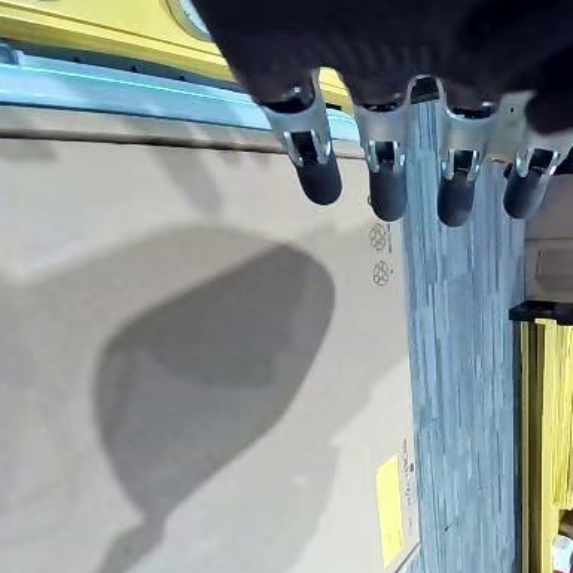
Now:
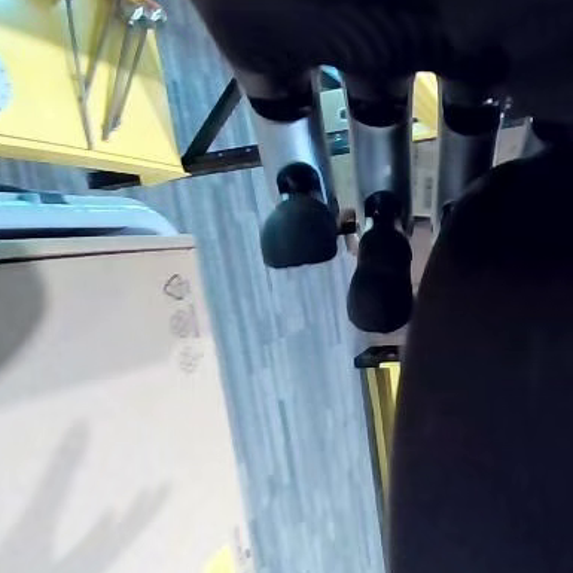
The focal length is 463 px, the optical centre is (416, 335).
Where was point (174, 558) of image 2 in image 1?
[355, 454]
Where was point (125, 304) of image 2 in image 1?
[337, 210]
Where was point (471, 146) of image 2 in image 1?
on the gripper
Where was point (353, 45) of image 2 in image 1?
on the gripper
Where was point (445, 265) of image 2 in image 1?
moved
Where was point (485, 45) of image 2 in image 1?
on the gripper
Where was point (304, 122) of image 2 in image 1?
on the gripper
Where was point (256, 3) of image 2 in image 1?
on the gripper
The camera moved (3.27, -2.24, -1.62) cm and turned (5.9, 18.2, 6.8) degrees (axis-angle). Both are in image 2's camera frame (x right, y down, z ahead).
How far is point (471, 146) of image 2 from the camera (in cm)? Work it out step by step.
In image 1: it moves with the camera, so can't triangulate
Estimated depth ≈ 9.8 cm
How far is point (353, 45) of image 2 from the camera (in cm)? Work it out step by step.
In image 1: it moves with the camera, so can't triangulate
Estimated depth ≈ 6.8 cm
